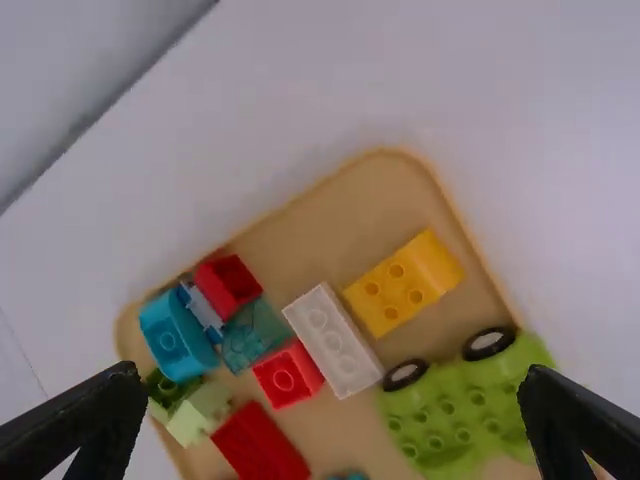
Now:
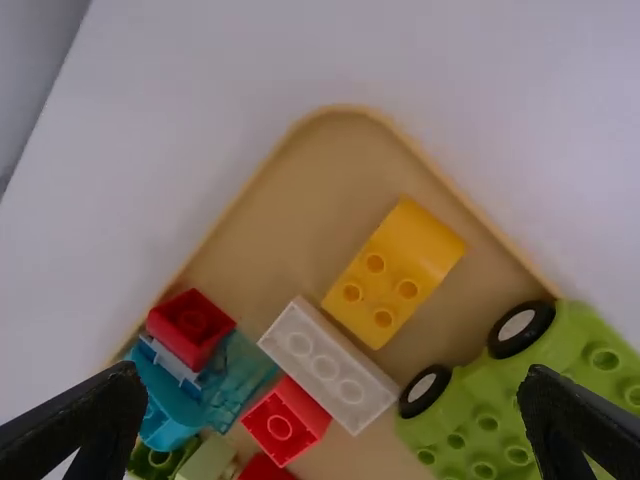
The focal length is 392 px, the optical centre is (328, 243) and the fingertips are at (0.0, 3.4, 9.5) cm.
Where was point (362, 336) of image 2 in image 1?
[369, 324]
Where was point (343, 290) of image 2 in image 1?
[366, 285]
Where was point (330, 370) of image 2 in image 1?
[335, 345]
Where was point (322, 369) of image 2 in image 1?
[329, 343]
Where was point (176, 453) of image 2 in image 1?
[180, 387]
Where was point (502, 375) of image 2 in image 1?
[467, 374]
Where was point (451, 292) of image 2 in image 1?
[444, 307]
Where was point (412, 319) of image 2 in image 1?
[411, 320]
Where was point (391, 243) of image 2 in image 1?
[411, 259]
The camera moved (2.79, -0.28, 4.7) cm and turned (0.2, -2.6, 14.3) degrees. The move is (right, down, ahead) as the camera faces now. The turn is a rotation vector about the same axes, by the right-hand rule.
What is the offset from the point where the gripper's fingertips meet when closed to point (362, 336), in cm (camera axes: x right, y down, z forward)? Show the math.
Match in image 1: (369, 324)
Lens distortion: small
With the camera's turn undone = (369, 324) rotated by (-0.2, 2.6, -14.3) degrees = (406, 311)
Disparity in x = 406 - 362 = 44 px
Pixels from centre = 406 - 328 = 78 px
Depth = (focal length * move right - pixels from centre * move ahead) / disparity = (392 * 2.79 - 78 * 4.7) / 44 = (1093.68 - 366.6) / 44 = 727.08 / 44 = 16.5 cm
Right of the camera = (x - centre x) * depth / focal length = (362 - 328) * 16.5 / 392 = 1.4 cm
Down from the camera = (y - centre y) * depth / focal length = (336 - 243) * 16.5 / 392 = 3.9 cm
From the fingertips = (right, down, depth) - fingertips = (1.4, 3.9, 16.5) - (0.0, 3.4, 9.5) = (1.4, 0.5, 7.0) cm
Between the fingers? no
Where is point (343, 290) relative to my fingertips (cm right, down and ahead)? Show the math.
Match in image 1: (366, 285)
Lens distortion: small
With the camera's turn undone = (366, 285) rotated by (-0.2, 2.6, -14.3) degrees = (393, 274)
Disparity in x = 393 - 343 = 50 px
Pixels from centre = 393 - 328 = 65 px
Depth = (focal length * move right - pixels from centre * move ahead) / disparity = (392 * 2.79 - 65 * 4.7) / 50 = (1093.68 - 305.5) / 50 = 788.18 / 50 = 15.8 cm
Right of the camera = (x - centre x) * depth / focal length = (343 - 328) * 15.8 / 392 = 0.6 cm
Down from the camera = (y - centre y) * depth / focal length = (290 - 243) * 15.8 / 392 = 1.9 cm
From the fingertips = (right, down, depth) - fingertips = (0.6, 1.9, 15.8) - (0.0, 3.4, 9.5) = (0.6, -1.5, 6.3) cm
Between the fingers? no
